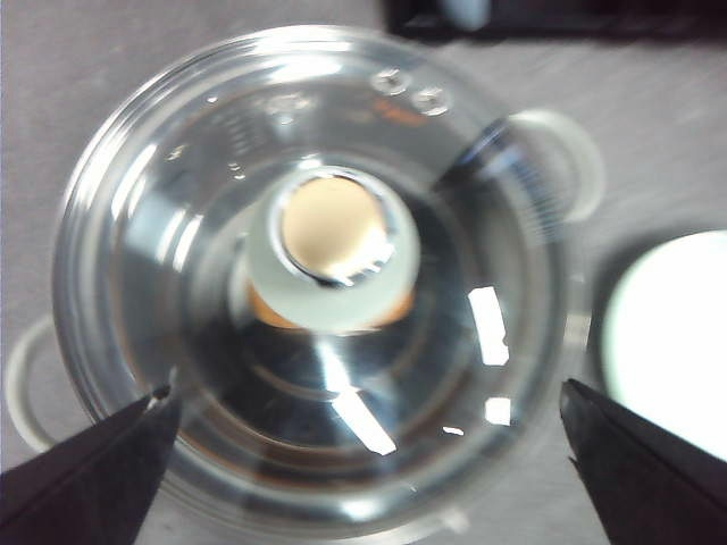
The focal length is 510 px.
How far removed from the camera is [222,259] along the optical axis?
33.5 cm

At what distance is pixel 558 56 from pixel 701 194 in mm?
166

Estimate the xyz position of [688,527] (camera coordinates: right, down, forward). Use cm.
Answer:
(4.3, 3.5, 7.1)

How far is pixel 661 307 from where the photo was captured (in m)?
0.40

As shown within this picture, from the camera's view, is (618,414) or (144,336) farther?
(144,336)

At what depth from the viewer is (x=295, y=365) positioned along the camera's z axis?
33.6 cm

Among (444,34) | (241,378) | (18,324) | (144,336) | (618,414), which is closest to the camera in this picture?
(618,414)

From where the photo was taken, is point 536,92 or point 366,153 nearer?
point 366,153

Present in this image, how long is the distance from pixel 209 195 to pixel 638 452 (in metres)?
0.27

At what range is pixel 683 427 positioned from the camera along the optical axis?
1.245 feet

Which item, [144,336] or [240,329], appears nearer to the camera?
[144,336]

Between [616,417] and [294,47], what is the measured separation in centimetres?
23.6

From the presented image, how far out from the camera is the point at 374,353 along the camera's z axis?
345 mm

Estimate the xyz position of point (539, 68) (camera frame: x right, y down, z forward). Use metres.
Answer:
(0.136, -0.172, 0.438)

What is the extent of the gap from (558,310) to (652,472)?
0.19 metres

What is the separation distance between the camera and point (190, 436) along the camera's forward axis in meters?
0.10

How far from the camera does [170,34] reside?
410 millimetres

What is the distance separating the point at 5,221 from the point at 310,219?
29.9 cm

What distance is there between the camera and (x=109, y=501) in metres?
0.08

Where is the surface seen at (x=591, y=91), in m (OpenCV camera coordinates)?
(0.180, -0.152, 0.438)

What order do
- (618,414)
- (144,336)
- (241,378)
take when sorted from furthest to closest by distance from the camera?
1. (241,378)
2. (144,336)
3. (618,414)

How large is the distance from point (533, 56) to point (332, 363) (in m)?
0.31

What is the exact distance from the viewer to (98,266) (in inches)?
9.42
